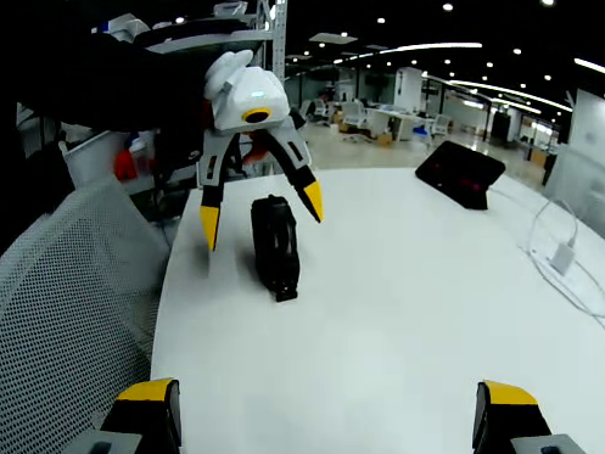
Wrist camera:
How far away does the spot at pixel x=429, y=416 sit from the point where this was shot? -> Approximately 14.1cm
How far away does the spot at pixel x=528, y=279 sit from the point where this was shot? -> Approximately 26.9cm
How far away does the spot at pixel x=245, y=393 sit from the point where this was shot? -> Approximately 17.1cm
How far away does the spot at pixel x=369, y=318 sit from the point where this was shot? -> Approximately 23.7cm
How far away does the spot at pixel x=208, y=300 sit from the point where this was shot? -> Approximately 26.6cm
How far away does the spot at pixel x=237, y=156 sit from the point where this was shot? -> Approximately 109.9cm
